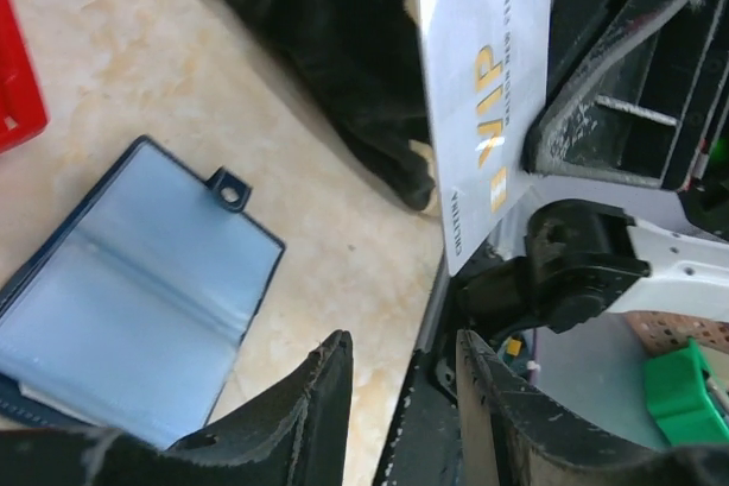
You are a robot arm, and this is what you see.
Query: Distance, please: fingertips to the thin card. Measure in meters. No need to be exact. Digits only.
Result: 0.08
